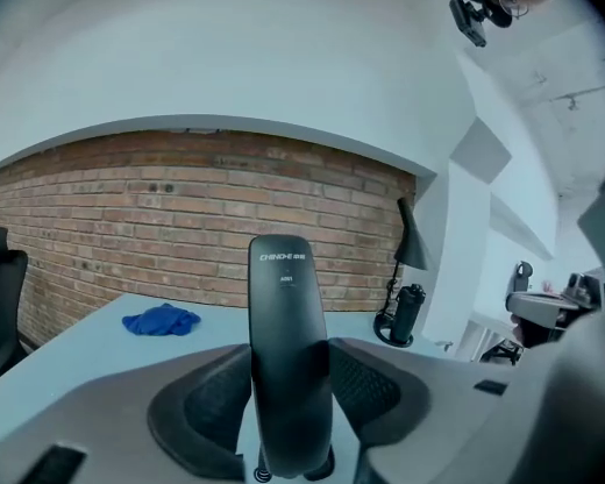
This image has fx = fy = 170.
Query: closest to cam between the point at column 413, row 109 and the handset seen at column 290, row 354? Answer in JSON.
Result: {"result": "handset seen at column 290, row 354"}
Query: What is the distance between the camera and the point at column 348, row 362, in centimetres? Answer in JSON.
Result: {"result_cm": 7}
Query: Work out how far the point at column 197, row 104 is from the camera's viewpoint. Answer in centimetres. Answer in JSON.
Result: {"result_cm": 42}
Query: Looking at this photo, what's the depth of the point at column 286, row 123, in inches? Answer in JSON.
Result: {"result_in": 20}
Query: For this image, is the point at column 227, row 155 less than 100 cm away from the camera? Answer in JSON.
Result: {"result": true}
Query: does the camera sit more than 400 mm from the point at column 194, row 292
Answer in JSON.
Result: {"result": true}
